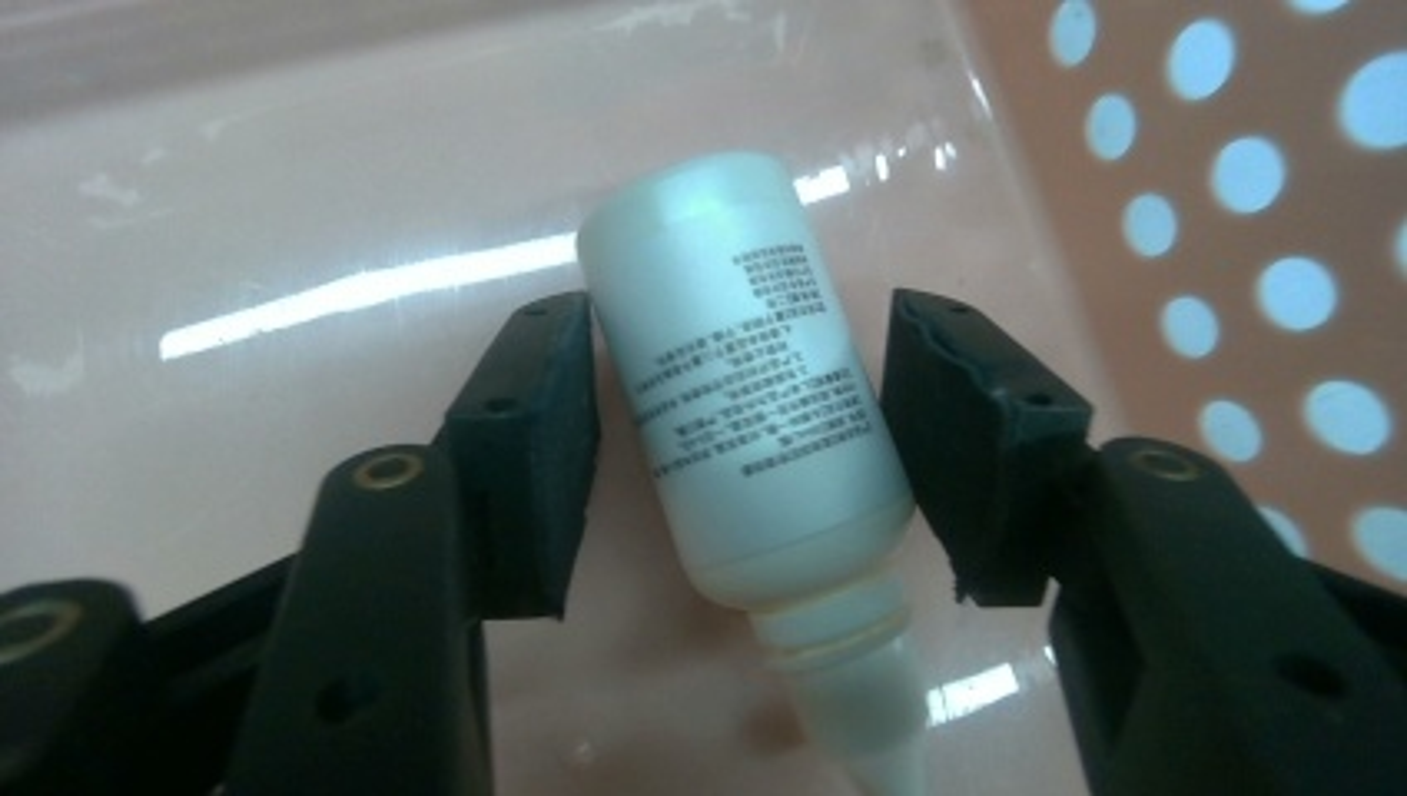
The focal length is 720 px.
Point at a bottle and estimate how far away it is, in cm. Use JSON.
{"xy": [758, 422], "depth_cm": 7.7}
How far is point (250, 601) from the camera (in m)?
0.06
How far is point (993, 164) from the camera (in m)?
0.12
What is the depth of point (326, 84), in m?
0.11
